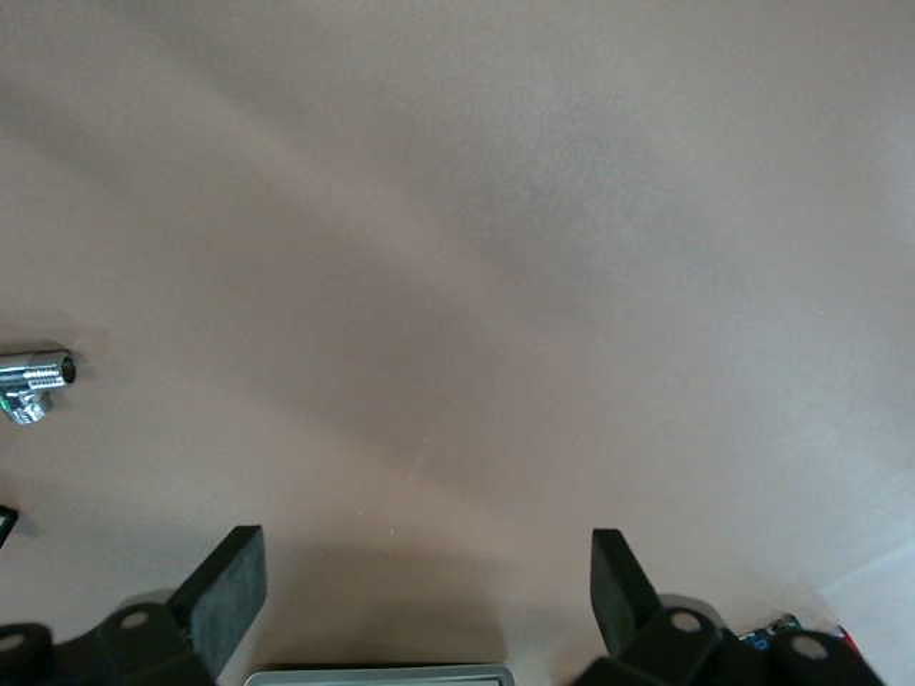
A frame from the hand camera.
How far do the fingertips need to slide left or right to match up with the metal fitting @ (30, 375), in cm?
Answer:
left: 20.9 centimetres
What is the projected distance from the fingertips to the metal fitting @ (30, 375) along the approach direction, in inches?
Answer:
roughly 4.7 inches
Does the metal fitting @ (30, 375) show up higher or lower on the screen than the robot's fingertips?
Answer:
higher
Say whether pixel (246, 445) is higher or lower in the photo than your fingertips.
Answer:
higher
